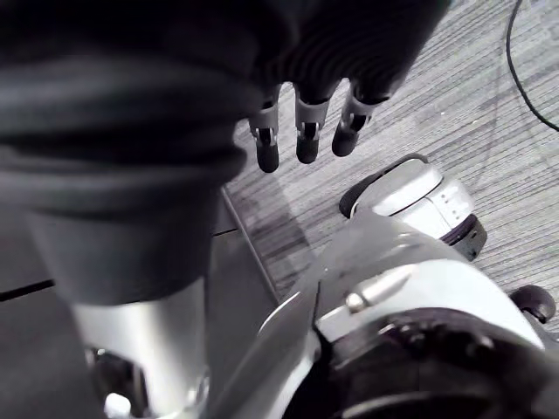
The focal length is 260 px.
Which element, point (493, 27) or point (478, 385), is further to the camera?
point (493, 27)

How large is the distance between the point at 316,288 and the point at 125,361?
0.10 m

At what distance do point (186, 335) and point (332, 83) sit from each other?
0.09 meters

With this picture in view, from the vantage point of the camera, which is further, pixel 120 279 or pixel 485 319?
pixel 485 319

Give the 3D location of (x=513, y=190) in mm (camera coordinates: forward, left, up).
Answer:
(517, -477, 58)

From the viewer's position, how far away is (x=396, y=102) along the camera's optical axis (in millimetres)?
563

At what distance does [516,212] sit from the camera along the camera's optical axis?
519mm

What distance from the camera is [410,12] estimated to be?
0.06 m

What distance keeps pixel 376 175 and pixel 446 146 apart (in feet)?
0.47

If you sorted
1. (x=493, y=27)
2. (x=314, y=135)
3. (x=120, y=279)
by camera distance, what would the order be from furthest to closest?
1. (x=493, y=27)
2. (x=314, y=135)
3. (x=120, y=279)

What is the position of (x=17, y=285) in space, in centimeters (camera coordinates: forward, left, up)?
(19.5, 19.1, -5.0)

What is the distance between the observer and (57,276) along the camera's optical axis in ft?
0.20

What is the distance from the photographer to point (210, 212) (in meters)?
0.07

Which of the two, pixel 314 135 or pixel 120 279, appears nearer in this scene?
pixel 120 279

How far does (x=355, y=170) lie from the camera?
2.022 ft

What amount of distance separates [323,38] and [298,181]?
2.001ft

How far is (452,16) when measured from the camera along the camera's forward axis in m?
0.50

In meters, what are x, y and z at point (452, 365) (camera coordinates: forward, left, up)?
(0.074, -0.051, -0.041)

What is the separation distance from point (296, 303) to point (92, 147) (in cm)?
12.3

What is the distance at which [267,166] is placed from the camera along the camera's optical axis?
0.587 feet

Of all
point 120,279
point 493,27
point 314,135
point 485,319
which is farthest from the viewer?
point 493,27

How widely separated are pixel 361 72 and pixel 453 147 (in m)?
0.58

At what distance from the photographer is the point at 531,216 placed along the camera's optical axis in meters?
0.51
